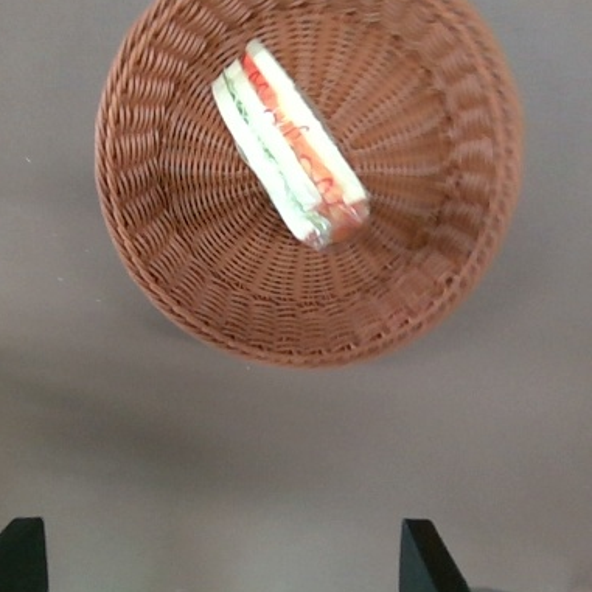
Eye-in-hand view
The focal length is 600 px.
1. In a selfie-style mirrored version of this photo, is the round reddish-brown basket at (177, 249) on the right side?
Yes.
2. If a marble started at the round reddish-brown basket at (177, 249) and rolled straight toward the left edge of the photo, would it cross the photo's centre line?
No.
